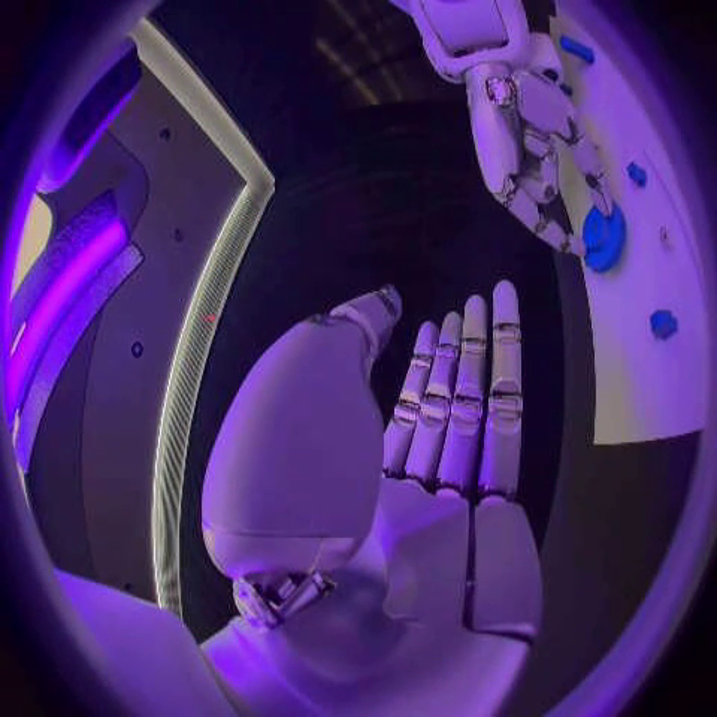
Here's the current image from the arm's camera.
Estimate the distance between the camera and the spot at <226, 363>.
[A] 509 mm
[B] 1019 mm
[C] 255 mm
Answer: B
Which is the closer of the two, the spot at <193, 413> or the spot at <305, 309>?
[A] the spot at <193, 413>
[B] the spot at <305, 309>
Answer: B
At what distance from the camera does the spot at <209, 441> appear?
[A] 190 mm
[B] 919 mm
[C] 418 mm
[D] 2020 mm
Answer: B
